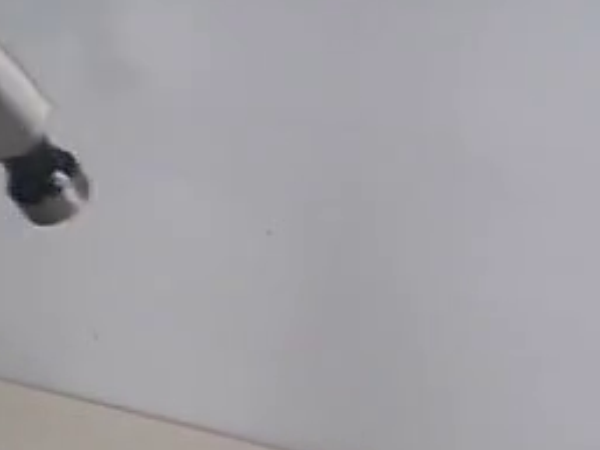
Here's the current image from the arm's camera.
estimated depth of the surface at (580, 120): 0.42 m
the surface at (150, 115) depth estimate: 0.49 m
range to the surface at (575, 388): 0.49 m
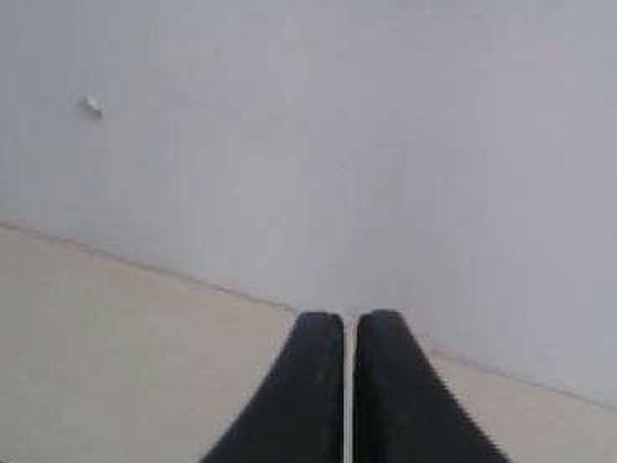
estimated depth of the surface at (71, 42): 0.56 m
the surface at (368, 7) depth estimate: 0.45 m
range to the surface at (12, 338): 0.59 m
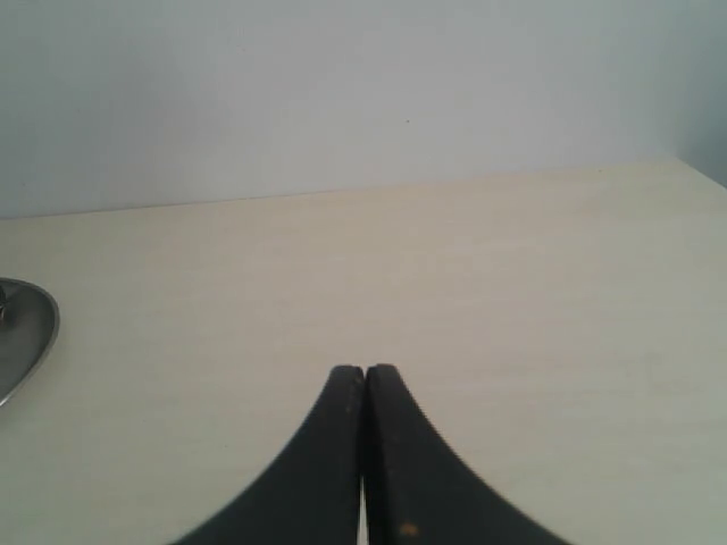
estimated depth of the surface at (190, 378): 0.41 m
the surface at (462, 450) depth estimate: 0.34 m
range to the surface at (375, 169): 0.68 m
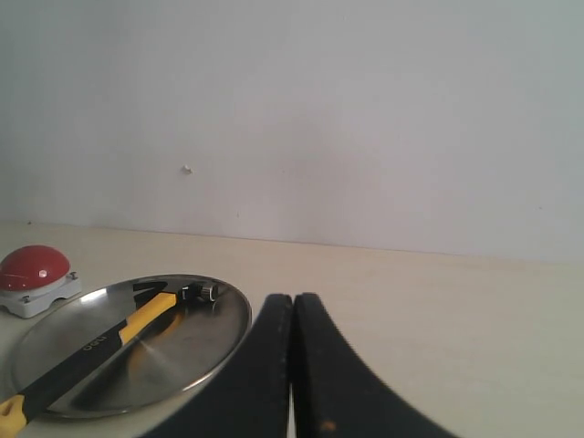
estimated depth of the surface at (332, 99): 0.67 m
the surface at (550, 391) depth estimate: 0.40 m
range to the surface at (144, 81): 0.78 m
